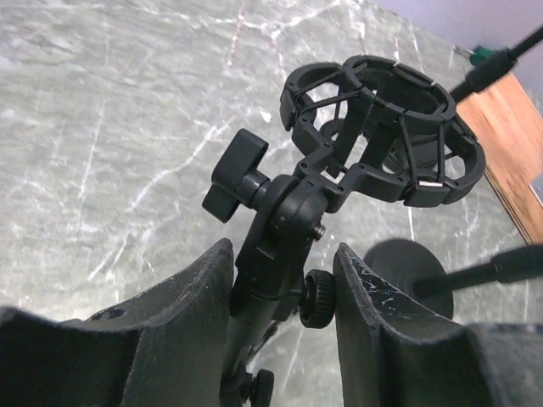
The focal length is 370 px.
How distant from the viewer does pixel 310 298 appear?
5.31 inches

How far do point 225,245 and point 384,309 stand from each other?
72 millimetres

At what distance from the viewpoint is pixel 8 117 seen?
276 millimetres

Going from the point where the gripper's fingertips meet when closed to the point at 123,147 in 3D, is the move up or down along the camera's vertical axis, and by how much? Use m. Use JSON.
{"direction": "up", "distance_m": 0.062}

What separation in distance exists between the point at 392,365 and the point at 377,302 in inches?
1.00

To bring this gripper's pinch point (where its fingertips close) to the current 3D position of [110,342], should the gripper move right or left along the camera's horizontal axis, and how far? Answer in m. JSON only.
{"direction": "left", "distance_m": 0.028}

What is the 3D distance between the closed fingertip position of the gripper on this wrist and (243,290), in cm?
2.9

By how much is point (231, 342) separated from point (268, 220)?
0.06 meters

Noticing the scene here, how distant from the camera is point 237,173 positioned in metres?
0.12

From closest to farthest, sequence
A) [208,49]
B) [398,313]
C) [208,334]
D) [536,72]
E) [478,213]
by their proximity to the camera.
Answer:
[398,313] < [208,334] < [208,49] < [478,213] < [536,72]

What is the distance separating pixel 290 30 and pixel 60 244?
13.06 inches

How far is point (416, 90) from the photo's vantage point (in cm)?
16.7

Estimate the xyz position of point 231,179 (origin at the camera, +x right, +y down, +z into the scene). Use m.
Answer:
(-0.013, -0.008, 0.125)

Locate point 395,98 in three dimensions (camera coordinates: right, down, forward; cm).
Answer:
(6.0, -5.0, 17.1)

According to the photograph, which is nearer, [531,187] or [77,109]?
[77,109]

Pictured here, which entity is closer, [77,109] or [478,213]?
[77,109]

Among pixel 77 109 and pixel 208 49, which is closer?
pixel 77 109

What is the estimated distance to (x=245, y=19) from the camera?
40.7 centimetres

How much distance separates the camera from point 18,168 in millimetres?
266

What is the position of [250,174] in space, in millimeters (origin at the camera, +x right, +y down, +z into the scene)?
(-7, -10, 126)

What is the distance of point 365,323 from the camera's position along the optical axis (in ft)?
0.26

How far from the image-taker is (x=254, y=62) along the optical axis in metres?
0.39

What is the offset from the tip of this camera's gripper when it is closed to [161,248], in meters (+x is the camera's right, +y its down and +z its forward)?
(-0.088, 0.015, 0.133)

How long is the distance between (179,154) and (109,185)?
0.06m

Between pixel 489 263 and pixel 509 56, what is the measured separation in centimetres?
18.8

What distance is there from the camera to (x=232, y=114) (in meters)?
0.35

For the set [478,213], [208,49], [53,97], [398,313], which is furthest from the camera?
[478,213]
